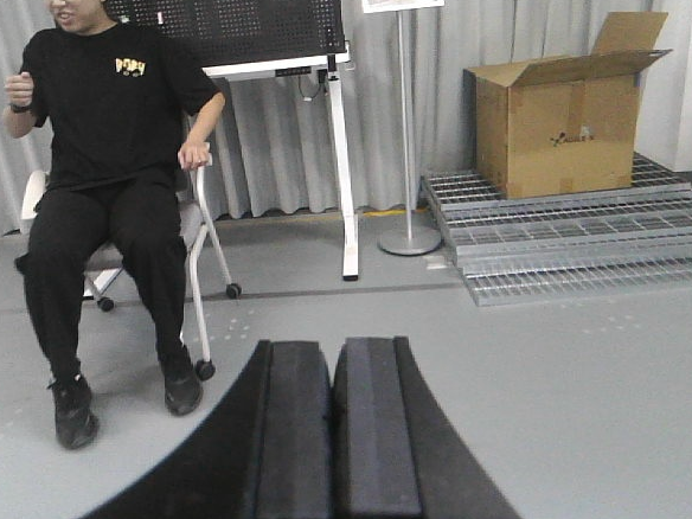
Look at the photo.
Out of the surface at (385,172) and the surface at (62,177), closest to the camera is the surface at (62,177).
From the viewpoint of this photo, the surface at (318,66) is 1.96m away.
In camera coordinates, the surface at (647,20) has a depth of 2.18m.
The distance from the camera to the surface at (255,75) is 2.04m.
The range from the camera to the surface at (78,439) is 1.50m.
